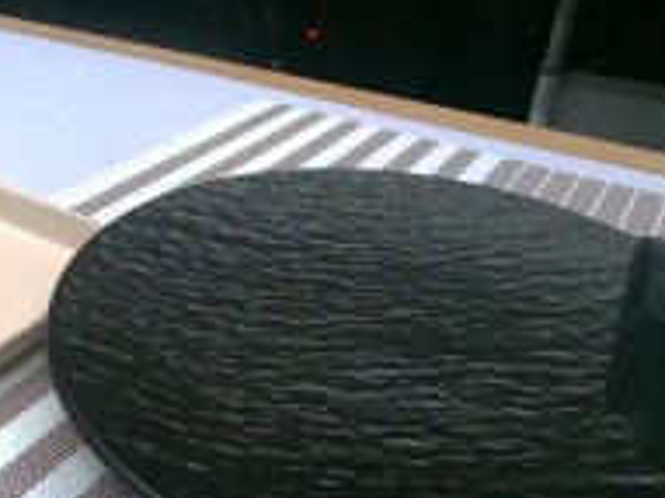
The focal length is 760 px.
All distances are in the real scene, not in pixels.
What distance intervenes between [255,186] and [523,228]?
0.336 ft

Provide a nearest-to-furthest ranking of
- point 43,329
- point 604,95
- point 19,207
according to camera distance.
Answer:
1. point 43,329
2. point 19,207
3. point 604,95

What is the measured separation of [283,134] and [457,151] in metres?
0.093

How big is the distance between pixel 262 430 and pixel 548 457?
0.235 ft

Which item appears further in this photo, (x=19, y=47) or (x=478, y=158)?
(x=19, y=47)

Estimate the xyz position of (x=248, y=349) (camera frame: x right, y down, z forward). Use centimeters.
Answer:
(-2.6, 3.1, 23.1)

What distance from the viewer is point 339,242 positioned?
294 mm

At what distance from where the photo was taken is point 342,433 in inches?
8.06

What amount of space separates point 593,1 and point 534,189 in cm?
150.2

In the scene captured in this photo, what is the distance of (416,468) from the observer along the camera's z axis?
0.197m

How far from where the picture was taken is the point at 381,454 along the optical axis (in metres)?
0.200

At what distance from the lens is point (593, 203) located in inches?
15.05

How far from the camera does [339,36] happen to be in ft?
6.404

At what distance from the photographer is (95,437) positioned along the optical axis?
171 millimetres

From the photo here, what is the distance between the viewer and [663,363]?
0.283ft

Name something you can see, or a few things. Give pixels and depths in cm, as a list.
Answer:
- plate (377, 356): 23.8 cm

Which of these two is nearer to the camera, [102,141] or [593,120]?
[102,141]

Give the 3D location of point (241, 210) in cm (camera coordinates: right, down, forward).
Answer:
(-3.6, -1.5, 29.5)
